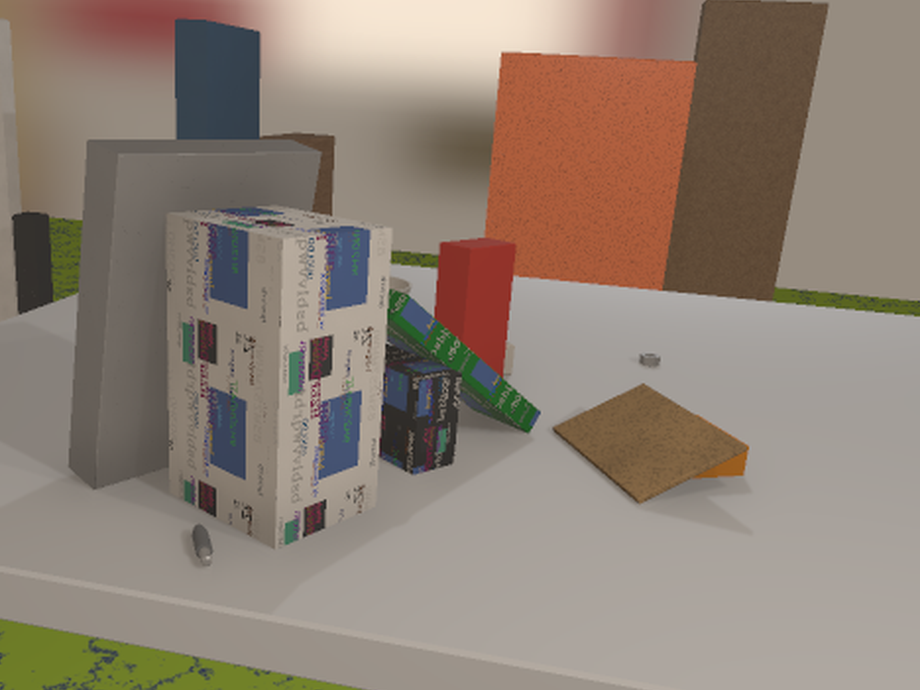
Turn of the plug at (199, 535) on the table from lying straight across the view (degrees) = 68 deg
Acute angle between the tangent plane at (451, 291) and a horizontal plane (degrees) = 90 deg
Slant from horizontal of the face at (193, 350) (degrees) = 90 deg
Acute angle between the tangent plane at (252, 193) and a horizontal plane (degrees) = 80 deg
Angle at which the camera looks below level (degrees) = 15 deg
